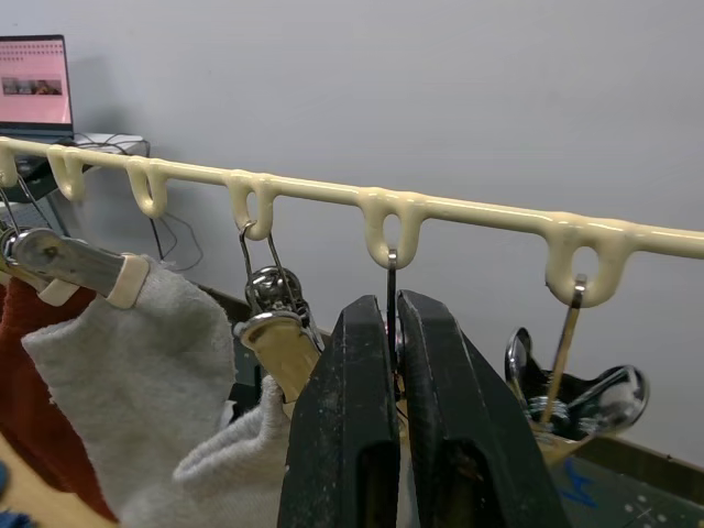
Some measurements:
Q: Please report the distance between the lens and the spot at <551, 243>. A rough figure will do. Reply in plain English.
A: From the viewpoint of this photo, the spot at <551, 243> is 0.11 metres away.
Q: Please report the distance between the lens and the spot at <333, 399>. A rough figure will do. Reply in plain English.
A: From the viewpoint of this photo, the spot at <333, 399> is 0.07 metres away.
Q: Please report the distance between the lens and the spot at <294, 449>. A rough figure will do. Reply in plain English.
A: From the viewpoint of this photo, the spot at <294, 449> is 0.06 metres away.
Q: Please report the distance between the lens and the spot at <160, 186>. A rough figure will do. Reply in plain English.
A: From the viewpoint of this photo, the spot at <160, 186> is 0.15 metres away.
Q: Please report the distance between the lens and the spot at <130, 331>. A rough figure will do. Reply in plain English.
A: From the viewpoint of this photo, the spot at <130, 331> is 0.20 metres away.
